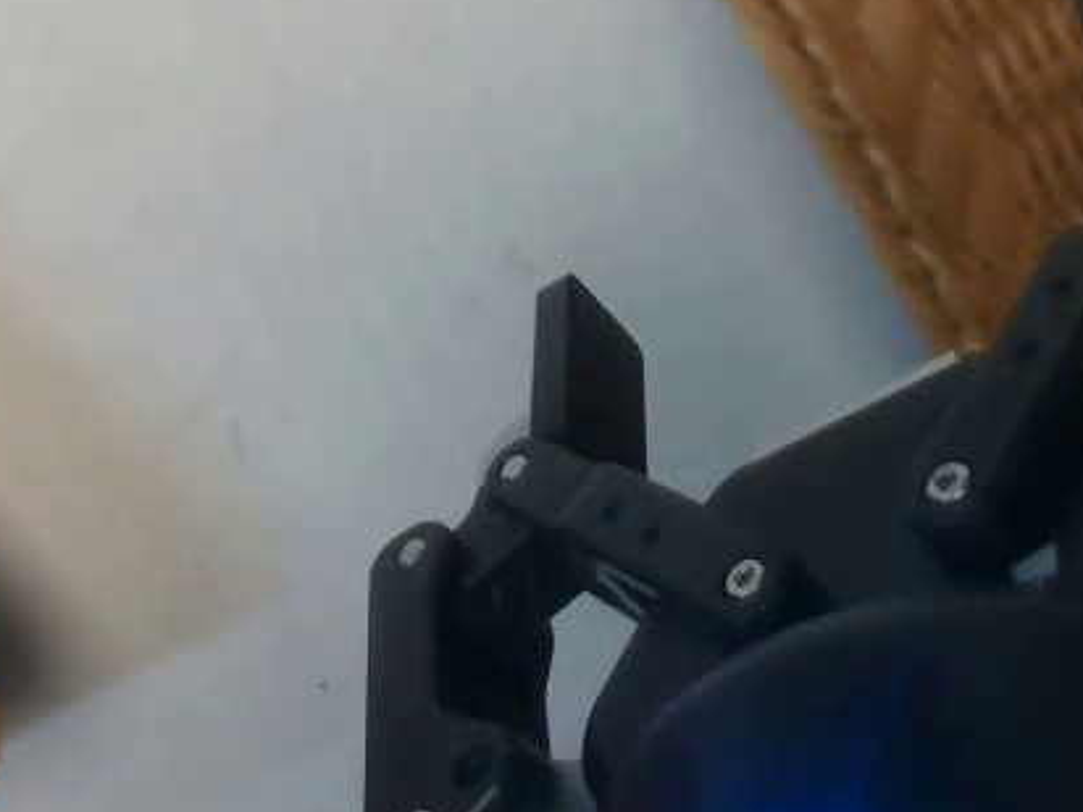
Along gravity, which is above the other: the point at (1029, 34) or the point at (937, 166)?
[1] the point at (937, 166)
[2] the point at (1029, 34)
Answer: 1
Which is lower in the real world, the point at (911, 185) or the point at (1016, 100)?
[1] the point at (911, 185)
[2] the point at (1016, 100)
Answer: 2
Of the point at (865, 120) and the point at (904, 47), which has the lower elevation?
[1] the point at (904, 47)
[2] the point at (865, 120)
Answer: 1
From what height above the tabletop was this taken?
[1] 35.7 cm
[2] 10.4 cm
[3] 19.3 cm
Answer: 1
